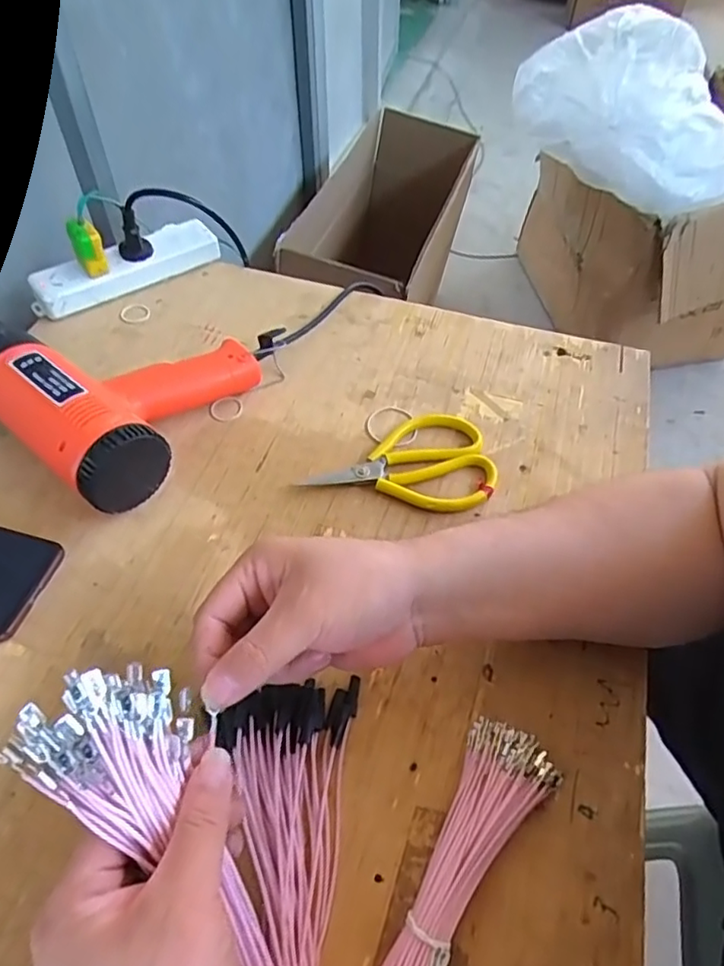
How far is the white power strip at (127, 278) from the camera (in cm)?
62.6
